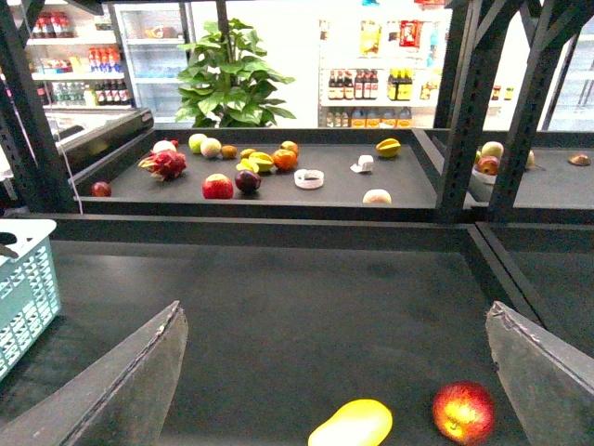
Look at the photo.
1. Depth ordering question: the spot at (490, 79) in front of the small red-and-yellow round fruit at pixel (462, 411) relative to the camera?
no
2. Tell me which of the spot at (578, 313) and the spot at (98, 195) is more distant from the lens.
spot at (98, 195)
3. I need to know which is nearer the camera, the spot at (118, 124) or the spot at (126, 280).
spot at (126, 280)
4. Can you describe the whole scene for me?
The view shows a store-like space with dark display counters, where assorted fruit is scattered on the rear surface and a couple of items lie closer to the camera. Behind them are a leafy green plant and lit shelves of bottles and other goods. Two grey gripper fingers reach in from the sides, and part of a pale basket shows at the left.
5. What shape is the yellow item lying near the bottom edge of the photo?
It is an elongated oval.
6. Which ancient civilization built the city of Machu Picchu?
The Inca built Machu Picchu.
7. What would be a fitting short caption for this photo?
Produce display in a shop
